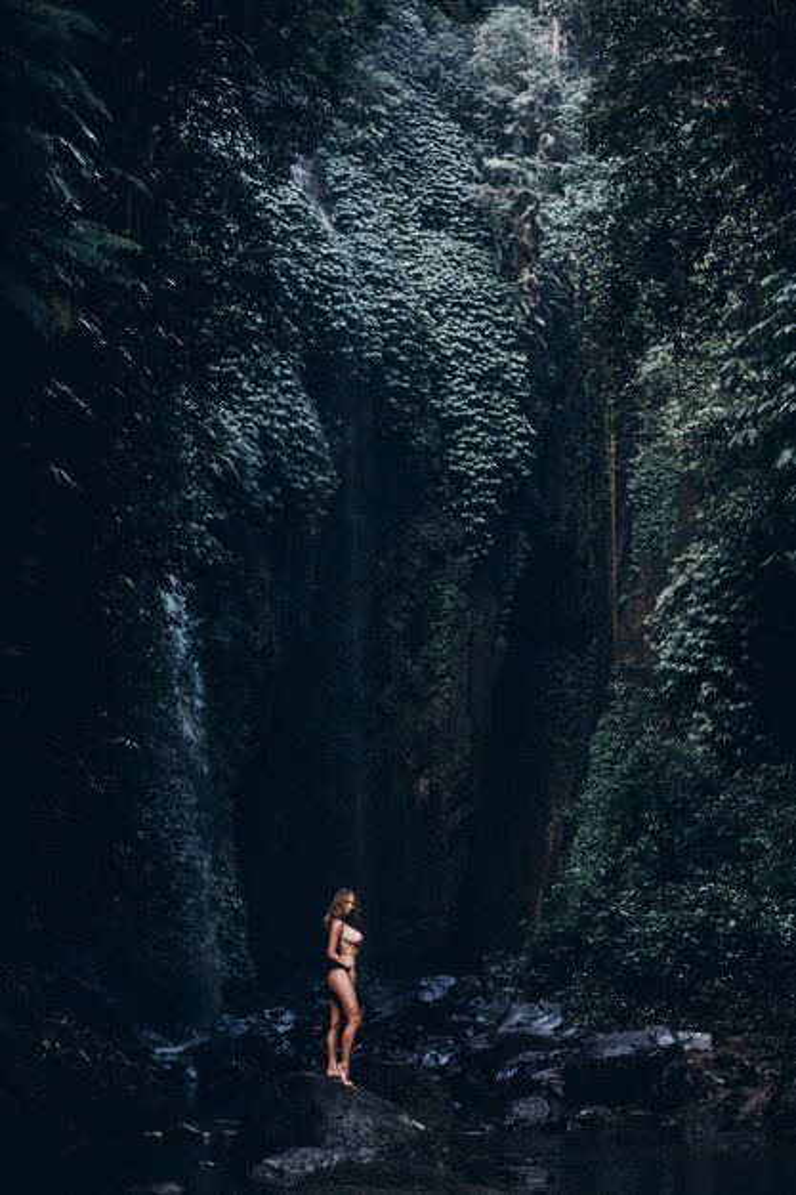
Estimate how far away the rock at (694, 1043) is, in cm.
1451.6
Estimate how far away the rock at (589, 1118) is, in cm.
1295.3
